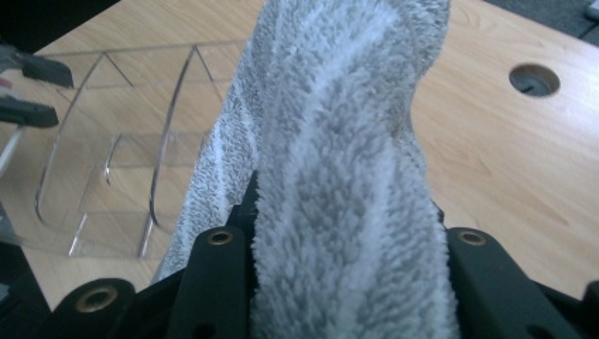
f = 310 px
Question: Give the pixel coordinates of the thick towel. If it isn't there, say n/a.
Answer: [346, 175]

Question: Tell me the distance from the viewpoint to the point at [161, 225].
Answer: Estimated at 0.309 meters.

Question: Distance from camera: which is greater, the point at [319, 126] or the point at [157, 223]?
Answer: The point at [157, 223] is the more distant one.

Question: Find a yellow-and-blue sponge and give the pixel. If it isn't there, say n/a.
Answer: n/a

